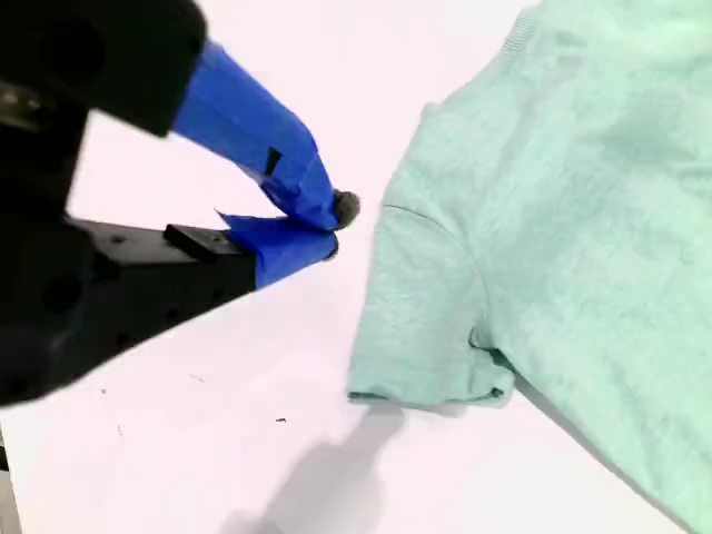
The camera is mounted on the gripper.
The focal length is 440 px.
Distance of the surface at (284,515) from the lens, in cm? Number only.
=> 17.3
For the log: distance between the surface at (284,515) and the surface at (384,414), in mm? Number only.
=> 58
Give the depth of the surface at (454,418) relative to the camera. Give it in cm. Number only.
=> 15.3
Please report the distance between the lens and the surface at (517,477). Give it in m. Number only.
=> 0.136
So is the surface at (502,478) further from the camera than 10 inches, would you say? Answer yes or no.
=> no
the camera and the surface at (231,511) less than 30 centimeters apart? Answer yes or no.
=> yes
